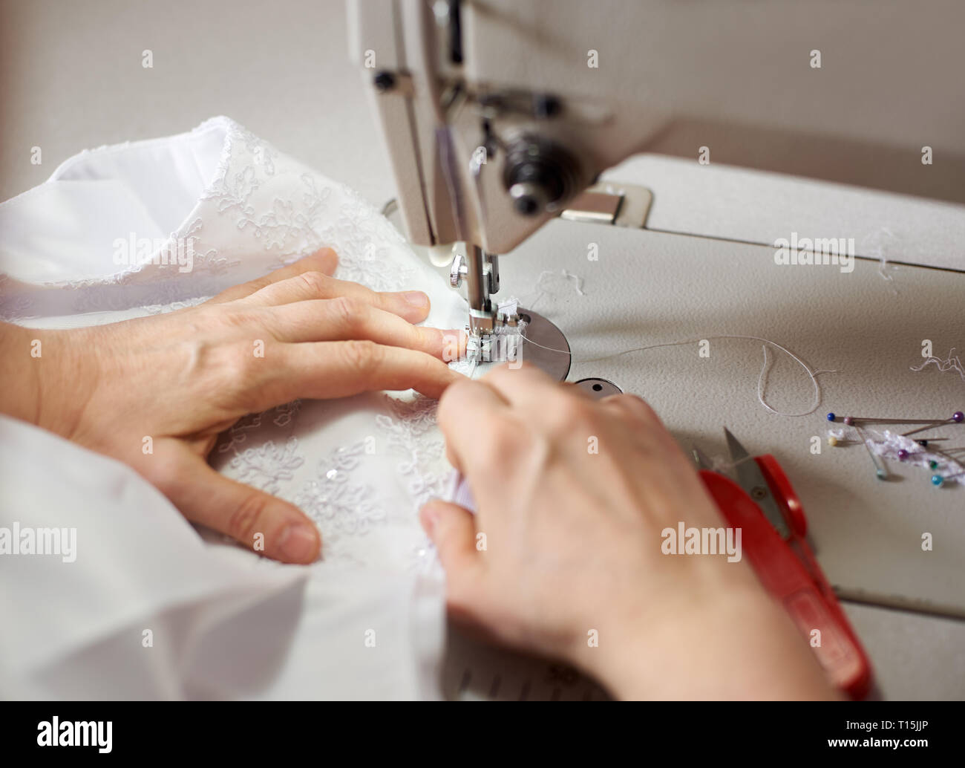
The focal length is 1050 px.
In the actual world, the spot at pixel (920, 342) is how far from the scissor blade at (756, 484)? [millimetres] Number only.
117
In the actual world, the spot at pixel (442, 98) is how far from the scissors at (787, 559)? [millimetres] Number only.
190
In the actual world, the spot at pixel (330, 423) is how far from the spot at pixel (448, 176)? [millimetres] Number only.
99
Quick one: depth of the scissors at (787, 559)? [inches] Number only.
13.8
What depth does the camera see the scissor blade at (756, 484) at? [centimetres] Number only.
37.8
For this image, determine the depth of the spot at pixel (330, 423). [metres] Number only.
0.382
